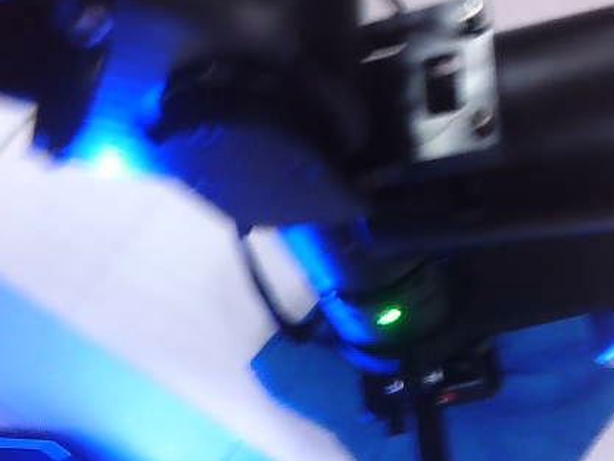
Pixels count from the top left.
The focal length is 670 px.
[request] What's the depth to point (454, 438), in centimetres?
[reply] It's about 33.2 centimetres away.
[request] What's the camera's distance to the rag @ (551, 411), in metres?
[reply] Approximately 0.335 metres.
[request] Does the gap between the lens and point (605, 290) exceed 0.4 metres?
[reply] No.
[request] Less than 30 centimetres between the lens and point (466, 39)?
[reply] Yes.
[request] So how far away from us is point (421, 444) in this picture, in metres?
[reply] 0.248 metres or so.
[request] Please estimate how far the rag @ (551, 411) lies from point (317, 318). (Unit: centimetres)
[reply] My estimate is 13.1 centimetres.
